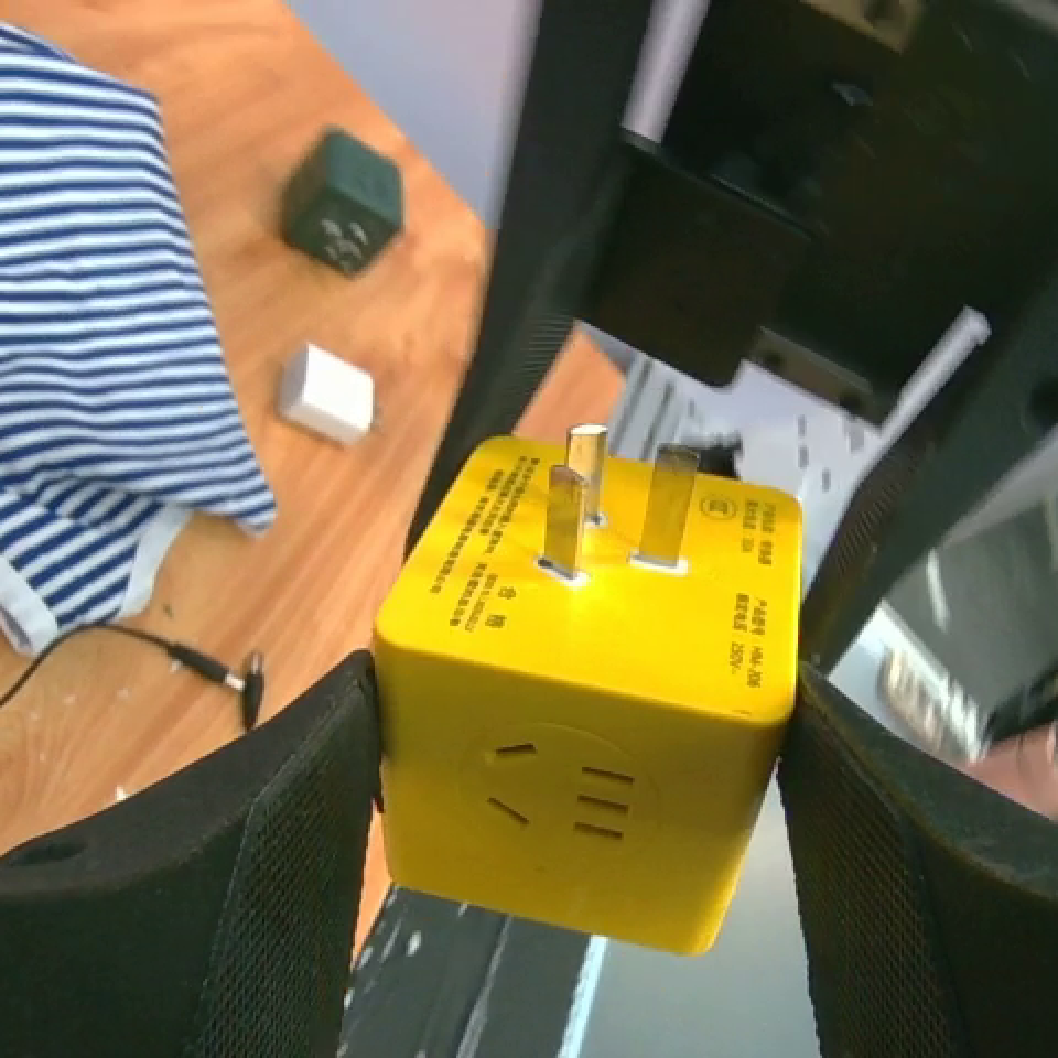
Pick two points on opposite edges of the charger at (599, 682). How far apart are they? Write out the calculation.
Actual size ~ 5.6 cm
Endpoints: (375, 626), (783, 728)
Size in pixels = sqrt((783 - 375)**2 + (728 - 626)**2) = 421 px
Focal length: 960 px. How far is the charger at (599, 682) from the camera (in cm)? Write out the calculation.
Distance from the camera = focal length * actual size / size in pixels = 960 * 5.6 / 421 = 12.8 cm
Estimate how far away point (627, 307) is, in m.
0.202
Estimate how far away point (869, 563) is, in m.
0.169
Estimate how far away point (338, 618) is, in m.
0.483
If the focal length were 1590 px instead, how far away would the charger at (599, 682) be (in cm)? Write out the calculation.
Distance from the camera = focal length * actual size / size in pixels = 1590 * 5.6 / 421 = 21.1 cm
